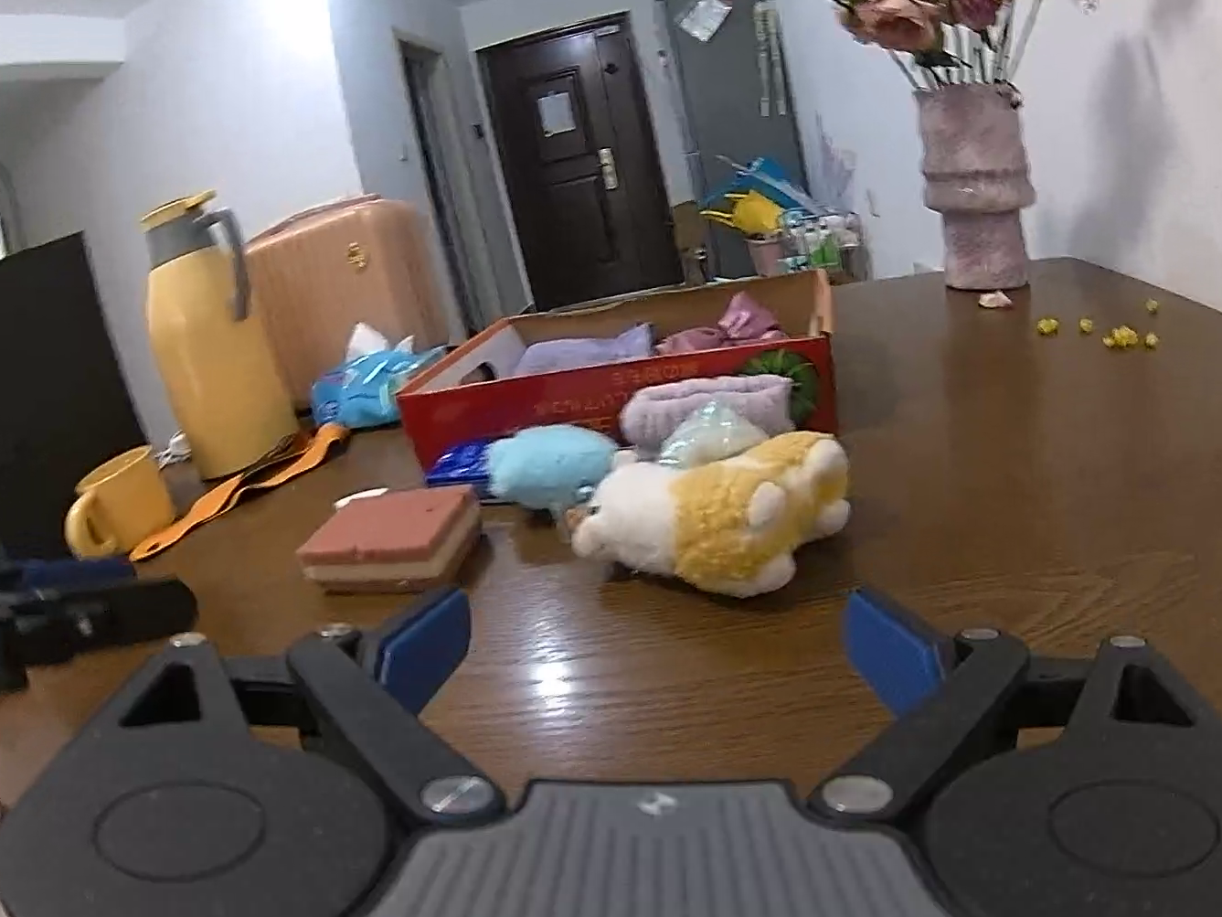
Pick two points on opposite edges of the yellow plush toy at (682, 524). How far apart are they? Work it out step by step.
Actual size ≈ 13.5 cm
Edges: (573, 538), (849, 505)
Size in the image = √((849 - 573)² + (538 - 505)²) = 278 px
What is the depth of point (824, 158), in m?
2.49
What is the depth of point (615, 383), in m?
0.45
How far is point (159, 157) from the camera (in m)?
2.53
